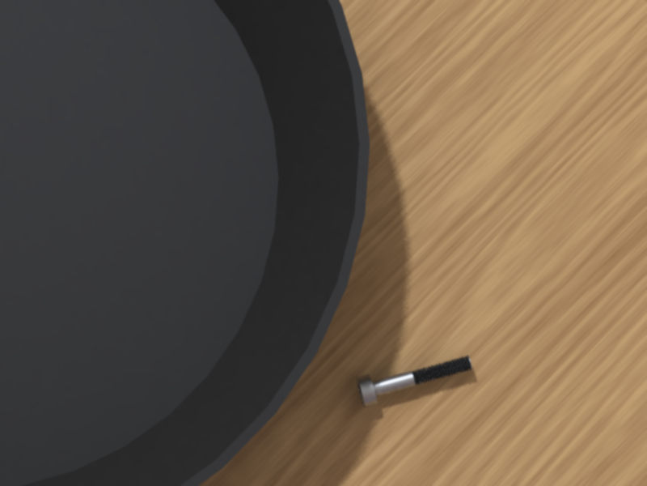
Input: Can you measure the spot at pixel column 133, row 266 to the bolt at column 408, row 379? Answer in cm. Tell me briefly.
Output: Looks like 8.9 cm.
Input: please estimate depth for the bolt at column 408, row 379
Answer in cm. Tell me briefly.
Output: I'd say 73.4 cm.
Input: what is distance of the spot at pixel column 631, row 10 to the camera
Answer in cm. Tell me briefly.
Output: Looks like 76.3 cm.
